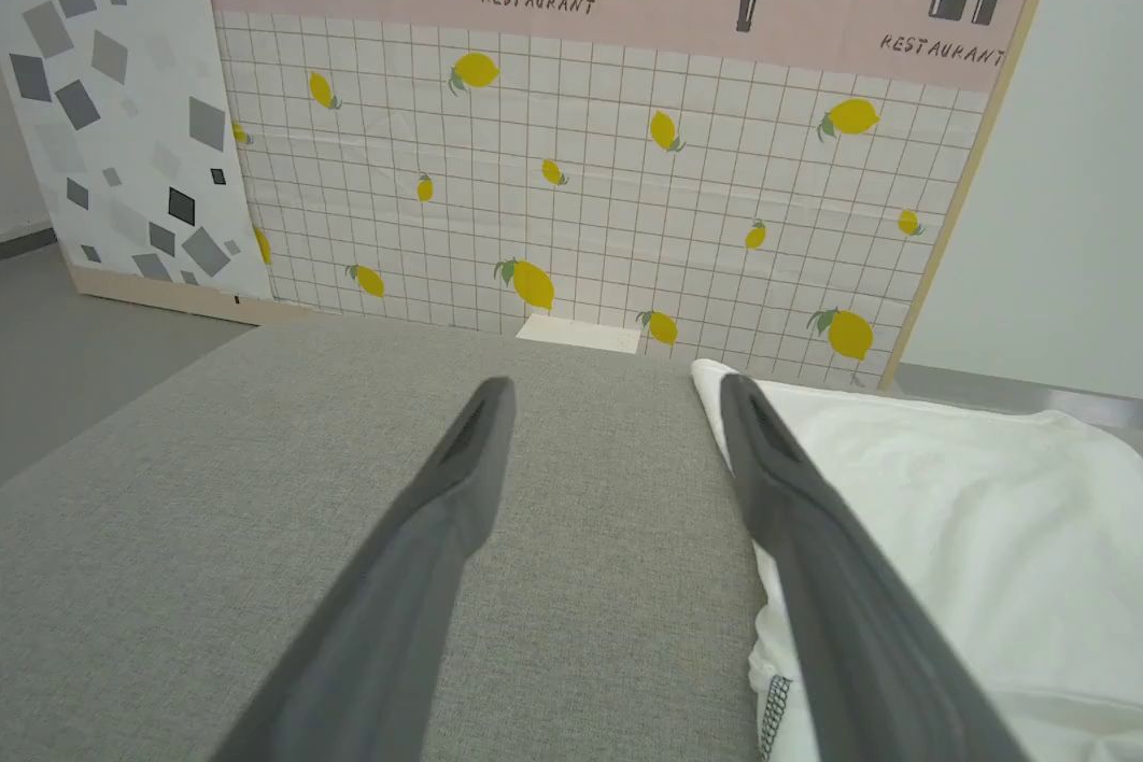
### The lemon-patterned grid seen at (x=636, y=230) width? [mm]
Maybe 465 millimetres.

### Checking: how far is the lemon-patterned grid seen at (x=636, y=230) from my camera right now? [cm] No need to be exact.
That's 94 centimetres.

